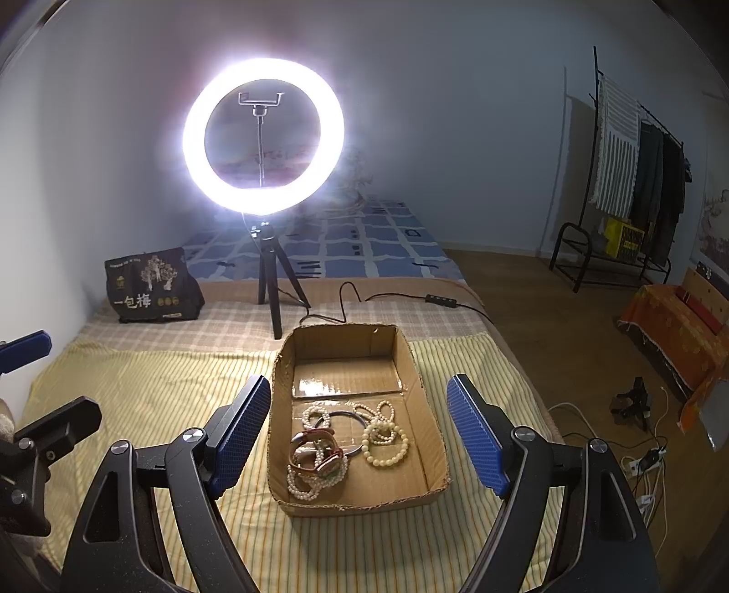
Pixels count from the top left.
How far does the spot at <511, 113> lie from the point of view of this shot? 50.7 inches
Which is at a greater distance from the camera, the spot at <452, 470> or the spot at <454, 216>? the spot at <454, 216>
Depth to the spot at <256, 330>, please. 19.6 inches
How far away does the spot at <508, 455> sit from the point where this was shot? 2.6 inches
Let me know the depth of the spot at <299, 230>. 40.8 inches
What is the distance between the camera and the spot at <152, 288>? 18.6 inches
